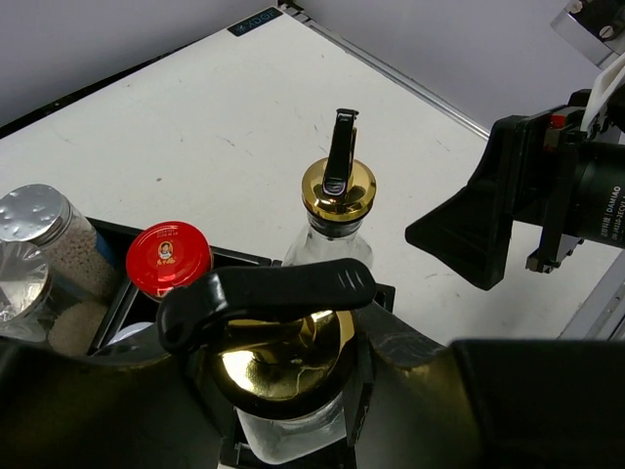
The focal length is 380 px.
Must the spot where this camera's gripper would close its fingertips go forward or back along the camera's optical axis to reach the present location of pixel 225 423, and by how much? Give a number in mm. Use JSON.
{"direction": "back", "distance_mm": 40}

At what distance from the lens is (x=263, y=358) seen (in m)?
0.095

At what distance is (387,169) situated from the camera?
52.8 centimetres

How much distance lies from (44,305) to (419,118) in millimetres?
524

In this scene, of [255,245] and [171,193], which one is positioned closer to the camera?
[255,245]

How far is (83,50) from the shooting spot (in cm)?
57.4

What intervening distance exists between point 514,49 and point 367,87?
210mm

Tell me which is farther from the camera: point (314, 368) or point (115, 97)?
point (115, 97)

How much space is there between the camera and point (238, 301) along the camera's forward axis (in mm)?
76

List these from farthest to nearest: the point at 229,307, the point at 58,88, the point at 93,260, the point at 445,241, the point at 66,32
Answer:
the point at 58,88 → the point at 66,32 → the point at 93,260 → the point at 445,241 → the point at 229,307

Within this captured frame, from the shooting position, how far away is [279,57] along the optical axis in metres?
0.648

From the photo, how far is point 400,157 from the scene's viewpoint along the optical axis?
0.539 metres

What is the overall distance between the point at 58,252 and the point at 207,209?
19.8 cm

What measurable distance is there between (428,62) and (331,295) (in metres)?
0.667

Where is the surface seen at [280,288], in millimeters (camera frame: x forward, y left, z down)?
(79, 5, 10)

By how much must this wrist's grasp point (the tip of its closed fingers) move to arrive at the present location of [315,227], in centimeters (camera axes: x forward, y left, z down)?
(4.7, -1.1, -2.2)

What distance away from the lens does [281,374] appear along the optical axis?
94 millimetres

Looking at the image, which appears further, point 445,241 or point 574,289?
point 574,289

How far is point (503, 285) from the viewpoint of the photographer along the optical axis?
0.445 metres

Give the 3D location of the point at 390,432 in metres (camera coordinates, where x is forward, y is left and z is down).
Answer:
(0.062, -0.014, 0.031)

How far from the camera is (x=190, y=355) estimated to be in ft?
0.263

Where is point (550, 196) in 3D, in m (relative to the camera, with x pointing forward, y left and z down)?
(0.213, -0.138, -0.023)

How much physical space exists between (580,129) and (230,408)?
21.7 centimetres

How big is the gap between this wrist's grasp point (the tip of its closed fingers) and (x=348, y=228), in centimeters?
5.2

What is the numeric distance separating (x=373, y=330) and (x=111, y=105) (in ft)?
2.067

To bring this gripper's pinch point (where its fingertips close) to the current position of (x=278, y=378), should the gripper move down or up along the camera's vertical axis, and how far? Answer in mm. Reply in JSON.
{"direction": "down", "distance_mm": 18}

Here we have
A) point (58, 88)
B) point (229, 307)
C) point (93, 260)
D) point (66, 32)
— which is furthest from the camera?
point (58, 88)
